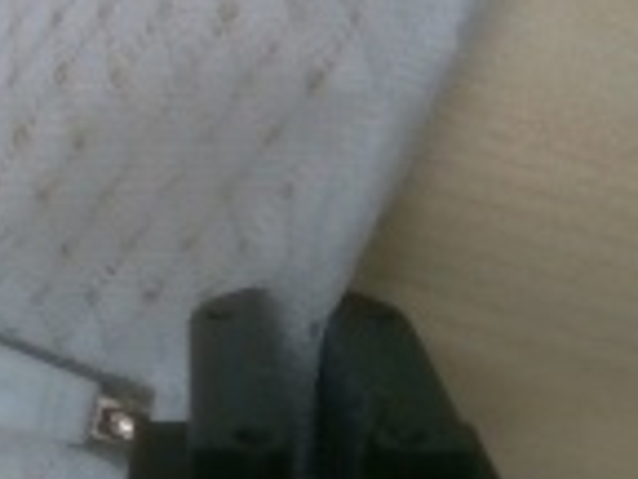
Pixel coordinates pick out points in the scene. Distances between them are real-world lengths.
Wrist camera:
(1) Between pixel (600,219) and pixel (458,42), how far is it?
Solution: 1.1 in
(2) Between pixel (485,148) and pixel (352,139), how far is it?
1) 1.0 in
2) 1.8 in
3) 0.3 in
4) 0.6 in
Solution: 1
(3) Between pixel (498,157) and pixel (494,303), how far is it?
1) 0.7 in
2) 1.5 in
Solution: 1
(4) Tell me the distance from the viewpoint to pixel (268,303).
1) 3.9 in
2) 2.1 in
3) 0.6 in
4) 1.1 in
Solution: 1
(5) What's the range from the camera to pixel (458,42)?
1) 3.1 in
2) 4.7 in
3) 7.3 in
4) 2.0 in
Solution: 2
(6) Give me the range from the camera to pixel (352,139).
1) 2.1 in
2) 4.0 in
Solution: 2
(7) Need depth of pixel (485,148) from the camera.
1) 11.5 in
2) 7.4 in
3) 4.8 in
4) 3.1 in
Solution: 3
